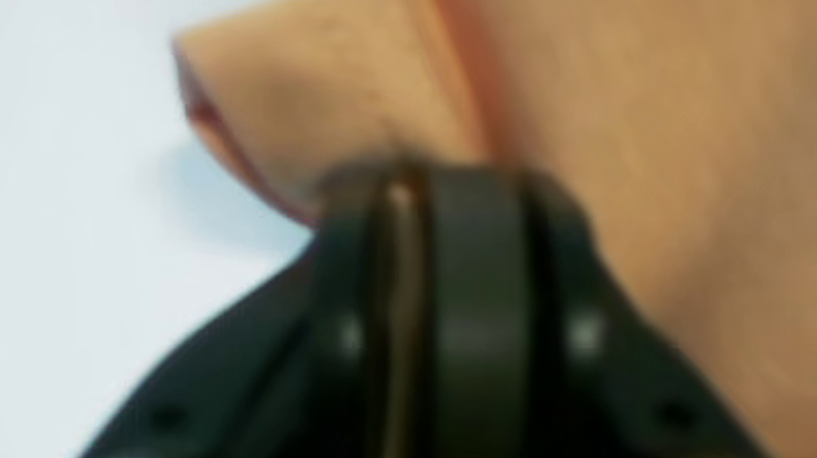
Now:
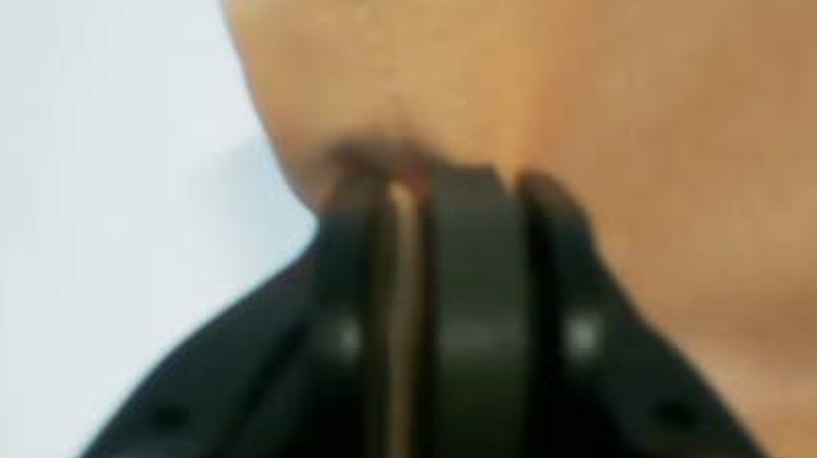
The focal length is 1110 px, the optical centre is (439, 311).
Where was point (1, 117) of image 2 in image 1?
out of view
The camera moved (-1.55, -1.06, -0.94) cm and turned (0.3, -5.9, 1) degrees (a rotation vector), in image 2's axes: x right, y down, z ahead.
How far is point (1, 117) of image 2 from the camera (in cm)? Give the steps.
Match in image 1: out of view, so can't triangulate
Estimated depth ≈ 16.9 cm
